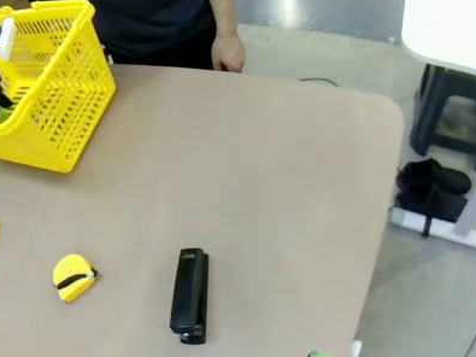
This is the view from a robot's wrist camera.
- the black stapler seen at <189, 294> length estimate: 118 mm
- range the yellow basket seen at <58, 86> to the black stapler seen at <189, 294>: 360 mm
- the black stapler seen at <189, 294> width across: 40 mm
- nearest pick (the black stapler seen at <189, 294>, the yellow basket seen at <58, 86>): The black stapler
